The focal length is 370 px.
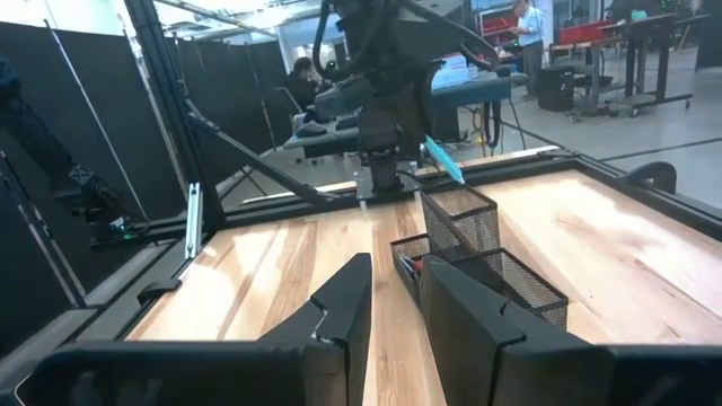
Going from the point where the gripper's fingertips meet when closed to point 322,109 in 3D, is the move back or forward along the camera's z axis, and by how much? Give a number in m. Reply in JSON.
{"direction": "forward", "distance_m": 0.228}

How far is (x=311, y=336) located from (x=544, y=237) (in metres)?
0.510

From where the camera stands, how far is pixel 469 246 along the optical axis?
1.273ft

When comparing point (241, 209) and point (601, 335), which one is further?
point (241, 209)

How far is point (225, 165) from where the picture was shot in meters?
0.719

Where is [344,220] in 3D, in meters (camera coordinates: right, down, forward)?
(-0.033, 0.028, 0.684)

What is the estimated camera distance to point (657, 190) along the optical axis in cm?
52.6

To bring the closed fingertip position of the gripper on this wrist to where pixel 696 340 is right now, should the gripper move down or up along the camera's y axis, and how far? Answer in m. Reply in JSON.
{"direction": "down", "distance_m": 0.094}

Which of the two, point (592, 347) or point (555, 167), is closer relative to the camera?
point (592, 347)

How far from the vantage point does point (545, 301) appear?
1.086ft

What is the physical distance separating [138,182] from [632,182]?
317.3cm

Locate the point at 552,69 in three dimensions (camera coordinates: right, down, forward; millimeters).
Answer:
(2232, -1600, 4285)

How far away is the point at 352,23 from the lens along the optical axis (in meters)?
0.337

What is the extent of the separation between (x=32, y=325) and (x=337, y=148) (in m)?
2.042

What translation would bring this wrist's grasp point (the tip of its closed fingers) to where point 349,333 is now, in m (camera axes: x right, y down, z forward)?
(-0.013, 0.003, -0.048)

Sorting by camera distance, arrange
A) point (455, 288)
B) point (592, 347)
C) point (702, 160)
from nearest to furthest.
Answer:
point (592, 347)
point (455, 288)
point (702, 160)

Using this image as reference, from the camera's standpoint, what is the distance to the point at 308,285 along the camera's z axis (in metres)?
0.497

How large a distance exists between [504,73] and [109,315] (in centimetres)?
242.7

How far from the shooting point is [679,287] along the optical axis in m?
0.364

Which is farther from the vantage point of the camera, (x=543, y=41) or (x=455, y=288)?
(x=543, y=41)

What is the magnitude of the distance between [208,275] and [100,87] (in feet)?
9.135

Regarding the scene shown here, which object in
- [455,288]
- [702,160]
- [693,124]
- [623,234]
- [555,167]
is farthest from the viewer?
[693,124]

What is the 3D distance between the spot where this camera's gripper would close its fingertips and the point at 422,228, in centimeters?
49.3

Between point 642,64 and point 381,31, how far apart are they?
4.738 metres

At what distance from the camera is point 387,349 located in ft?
1.184

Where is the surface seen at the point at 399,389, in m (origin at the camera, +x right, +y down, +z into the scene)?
(0.032, 0.159, 0.315)

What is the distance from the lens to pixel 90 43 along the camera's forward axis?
255.5 cm
